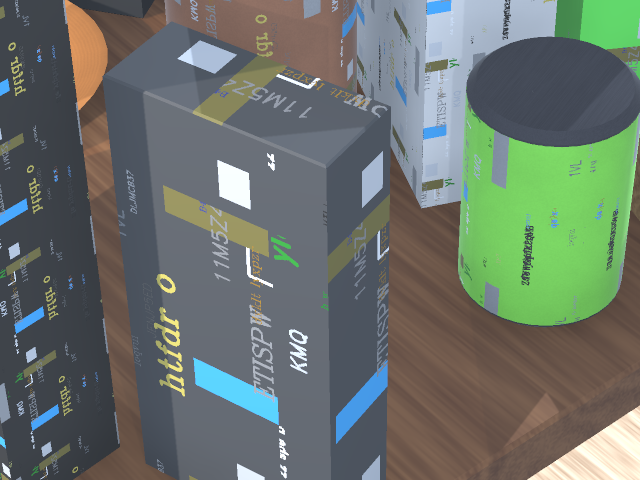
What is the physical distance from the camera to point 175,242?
676 millimetres

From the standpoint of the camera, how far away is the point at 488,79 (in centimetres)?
78.8

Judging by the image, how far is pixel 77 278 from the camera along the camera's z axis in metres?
0.71

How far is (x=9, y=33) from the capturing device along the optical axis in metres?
0.62

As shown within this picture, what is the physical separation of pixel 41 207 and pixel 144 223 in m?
0.04

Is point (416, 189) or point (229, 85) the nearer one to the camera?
point (229, 85)

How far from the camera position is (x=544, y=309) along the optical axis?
82.1 centimetres

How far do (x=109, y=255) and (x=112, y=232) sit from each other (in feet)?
0.05

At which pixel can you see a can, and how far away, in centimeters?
(547, 180), 77.4 centimeters

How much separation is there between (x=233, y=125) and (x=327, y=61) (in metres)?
0.23

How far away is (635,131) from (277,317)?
19.8cm

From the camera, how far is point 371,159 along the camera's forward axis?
633 millimetres

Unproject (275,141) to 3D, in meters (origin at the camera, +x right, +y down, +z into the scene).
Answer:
(-0.015, -0.032, 0.616)

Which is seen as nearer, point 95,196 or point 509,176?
point 509,176

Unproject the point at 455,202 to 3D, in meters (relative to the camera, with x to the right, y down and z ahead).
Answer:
(0.065, -0.018, 0.899)

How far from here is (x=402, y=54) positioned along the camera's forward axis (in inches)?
34.43

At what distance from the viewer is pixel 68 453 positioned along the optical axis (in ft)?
2.49
